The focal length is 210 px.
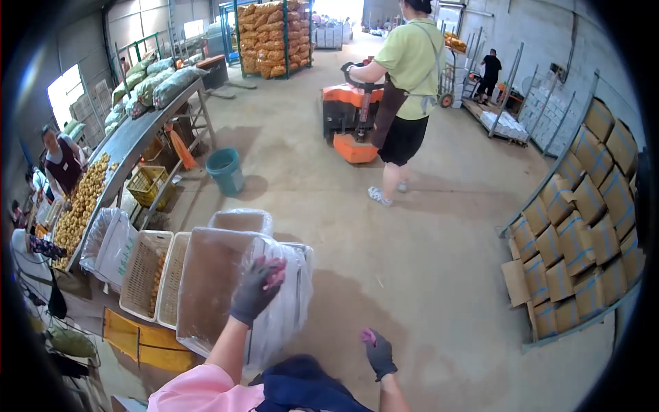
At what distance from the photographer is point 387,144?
1.301 m

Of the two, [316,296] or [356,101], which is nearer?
[316,296]

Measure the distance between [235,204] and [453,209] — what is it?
2124 millimetres

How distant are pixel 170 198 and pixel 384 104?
80.90 inches

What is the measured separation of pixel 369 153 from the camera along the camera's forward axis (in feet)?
6.468

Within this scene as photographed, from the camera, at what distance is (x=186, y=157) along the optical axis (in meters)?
1.620

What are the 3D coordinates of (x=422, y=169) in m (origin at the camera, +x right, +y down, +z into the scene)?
(1.093, -0.363, 2.313)

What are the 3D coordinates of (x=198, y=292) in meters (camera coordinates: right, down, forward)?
(-0.418, 0.292, 0.534)

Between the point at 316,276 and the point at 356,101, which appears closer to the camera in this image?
the point at 316,276

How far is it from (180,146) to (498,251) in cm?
325.6

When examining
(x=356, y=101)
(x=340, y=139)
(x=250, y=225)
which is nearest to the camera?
(x=250, y=225)

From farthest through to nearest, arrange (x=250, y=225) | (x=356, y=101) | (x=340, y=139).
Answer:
1. (x=340, y=139)
2. (x=356, y=101)
3. (x=250, y=225)

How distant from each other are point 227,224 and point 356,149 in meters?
1.326

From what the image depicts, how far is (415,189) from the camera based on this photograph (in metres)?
2.042

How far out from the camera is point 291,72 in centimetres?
360.4

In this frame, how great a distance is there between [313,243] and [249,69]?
436.1 cm

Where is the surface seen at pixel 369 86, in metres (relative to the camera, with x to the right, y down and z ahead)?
(0.278, -0.792, 1.304)

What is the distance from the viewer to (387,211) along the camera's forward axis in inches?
69.57

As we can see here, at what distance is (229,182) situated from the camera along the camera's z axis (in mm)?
1713

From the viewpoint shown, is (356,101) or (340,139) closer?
(356,101)

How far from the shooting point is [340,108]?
193.4 cm

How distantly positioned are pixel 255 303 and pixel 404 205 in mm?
1726

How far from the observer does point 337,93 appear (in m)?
1.824
